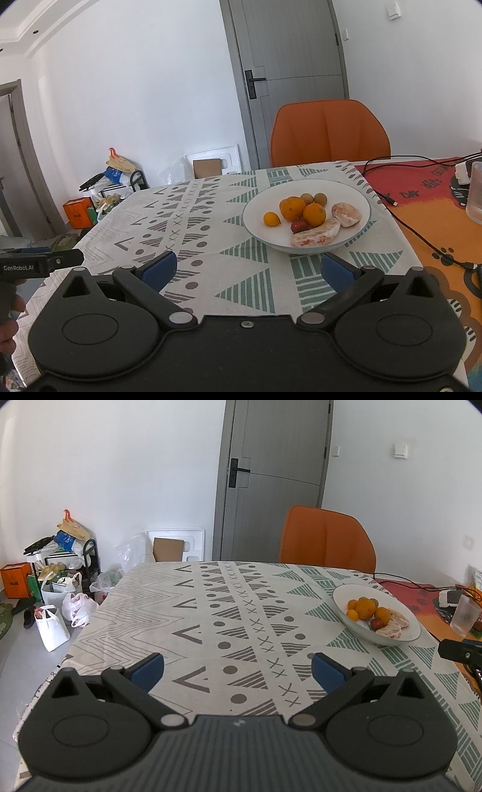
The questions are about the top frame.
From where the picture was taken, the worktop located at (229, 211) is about 17.6 inches away.
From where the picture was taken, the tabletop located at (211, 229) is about 15.9 inches away.
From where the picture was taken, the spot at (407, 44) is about 24.6 inches away.
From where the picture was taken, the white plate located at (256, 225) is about 14.0 inches away.
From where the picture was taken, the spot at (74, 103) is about 63.7 inches away.
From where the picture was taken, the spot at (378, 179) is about 18.6 inches away.
